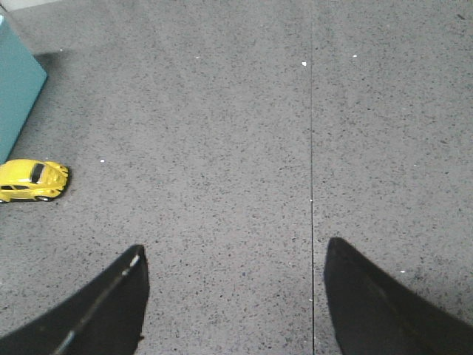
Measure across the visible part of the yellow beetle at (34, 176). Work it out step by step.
Actual size ≈ 4.6 cm
Edge pixels: (34, 160), (34, 199)
Apparent size = 199 - 160 = 39 px
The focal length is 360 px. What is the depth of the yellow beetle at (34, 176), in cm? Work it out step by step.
Depth = focal length · actual size / apparent size = 360 · 4.6 / 39 = 42.5 cm
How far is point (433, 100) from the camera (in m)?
0.376
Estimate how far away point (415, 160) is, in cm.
34.9
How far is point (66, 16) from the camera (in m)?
0.653
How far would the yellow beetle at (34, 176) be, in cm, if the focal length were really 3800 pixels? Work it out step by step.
Depth = focal length · actual size / apparent size = 3800 · 4.6 / 39 = 448.2 cm
